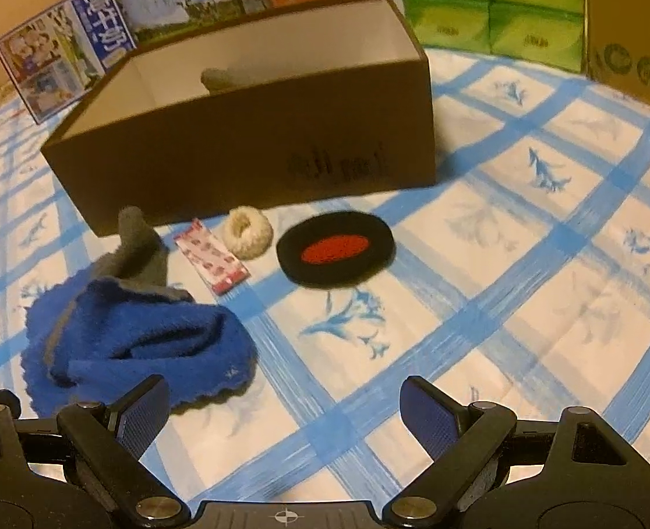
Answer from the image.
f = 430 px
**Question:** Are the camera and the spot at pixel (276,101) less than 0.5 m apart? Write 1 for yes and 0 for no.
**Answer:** 1

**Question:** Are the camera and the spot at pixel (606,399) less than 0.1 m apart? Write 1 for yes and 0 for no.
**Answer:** 0

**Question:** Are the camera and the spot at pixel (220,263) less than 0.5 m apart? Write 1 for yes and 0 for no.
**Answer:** 1

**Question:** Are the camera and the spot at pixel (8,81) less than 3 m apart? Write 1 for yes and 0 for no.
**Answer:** 1

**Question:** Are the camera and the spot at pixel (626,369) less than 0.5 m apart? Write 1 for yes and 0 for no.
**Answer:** 1

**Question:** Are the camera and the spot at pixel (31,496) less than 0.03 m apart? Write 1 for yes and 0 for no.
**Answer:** 0

